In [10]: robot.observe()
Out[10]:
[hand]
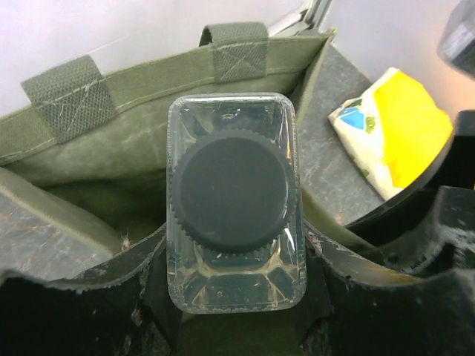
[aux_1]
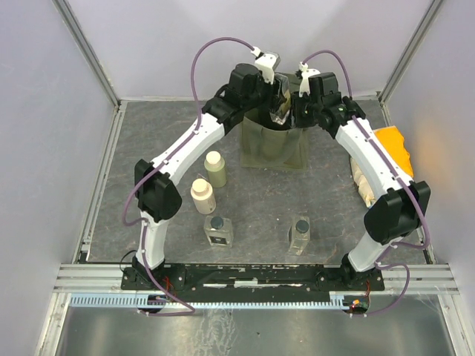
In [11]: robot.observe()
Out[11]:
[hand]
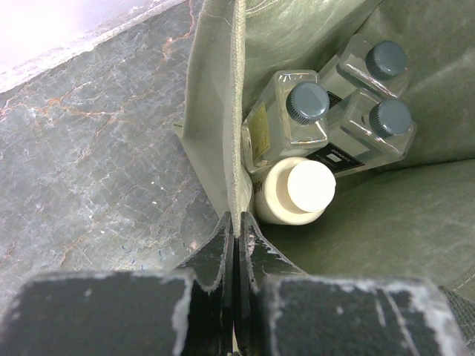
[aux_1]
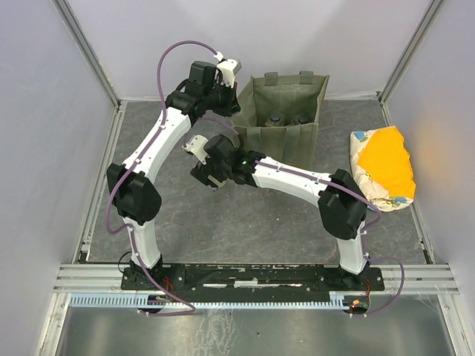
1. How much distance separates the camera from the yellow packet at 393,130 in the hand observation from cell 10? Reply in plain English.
From where the picture was taken, the yellow packet at 393,130 in the hand observation from cell 10 is about 49.0 centimetres away.
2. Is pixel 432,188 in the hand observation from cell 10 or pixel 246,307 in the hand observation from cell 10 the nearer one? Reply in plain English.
In the depth comparison of pixel 432,188 in the hand observation from cell 10 and pixel 246,307 in the hand observation from cell 10, the closer one is pixel 246,307 in the hand observation from cell 10.
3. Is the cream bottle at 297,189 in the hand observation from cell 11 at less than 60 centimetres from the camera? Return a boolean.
True
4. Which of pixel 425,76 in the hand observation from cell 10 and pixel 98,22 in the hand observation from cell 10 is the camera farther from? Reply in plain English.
Between pixel 425,76 in the hand observation from cell 10 and pixel 98,22 in the hand observation from cell 10, the one lying at greater depth is pixel 425,76 in the hand observation from cell 10.
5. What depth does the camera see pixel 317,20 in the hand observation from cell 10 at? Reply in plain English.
Pixel 317,20 in the hand observation from cell 10 lies at roughly 64.5 centimetres from the camera.
